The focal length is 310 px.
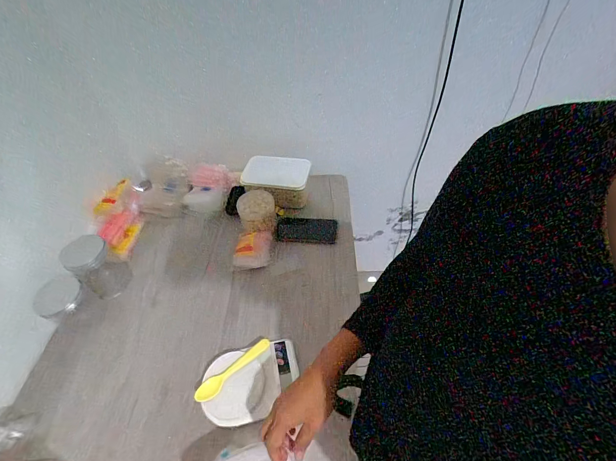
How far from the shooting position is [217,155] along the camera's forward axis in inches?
33.40

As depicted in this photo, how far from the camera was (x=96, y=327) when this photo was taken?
0.66 meters

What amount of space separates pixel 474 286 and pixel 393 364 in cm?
15.0

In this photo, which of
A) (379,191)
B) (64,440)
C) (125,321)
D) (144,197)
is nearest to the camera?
(64,440)

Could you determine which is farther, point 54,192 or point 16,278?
point 54,192

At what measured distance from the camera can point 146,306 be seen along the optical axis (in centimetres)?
71.7

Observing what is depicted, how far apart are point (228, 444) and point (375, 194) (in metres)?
0.84

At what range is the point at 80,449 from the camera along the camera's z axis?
1.724 ft

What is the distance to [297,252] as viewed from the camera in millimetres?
767

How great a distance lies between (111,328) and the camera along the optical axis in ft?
2.23

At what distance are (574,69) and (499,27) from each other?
0.30 m

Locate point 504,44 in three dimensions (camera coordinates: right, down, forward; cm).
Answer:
(52.7, -50.0, 81.9)

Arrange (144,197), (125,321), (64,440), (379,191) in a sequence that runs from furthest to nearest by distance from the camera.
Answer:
(379,191), (144,197), (125,321), (64,440)

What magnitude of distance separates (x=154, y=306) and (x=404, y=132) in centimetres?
80.4

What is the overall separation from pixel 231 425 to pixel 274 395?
84mm

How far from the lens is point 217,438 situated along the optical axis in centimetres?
51.9

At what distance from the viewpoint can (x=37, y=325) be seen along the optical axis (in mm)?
590

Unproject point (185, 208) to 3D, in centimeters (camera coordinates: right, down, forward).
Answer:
(-33.8, -5.9, 84.2)

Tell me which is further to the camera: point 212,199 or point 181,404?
point 212,199

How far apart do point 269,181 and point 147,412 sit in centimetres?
66.9

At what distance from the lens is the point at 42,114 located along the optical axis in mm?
673

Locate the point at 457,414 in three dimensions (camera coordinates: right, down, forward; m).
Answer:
(0.183, 0.226, 0.375)
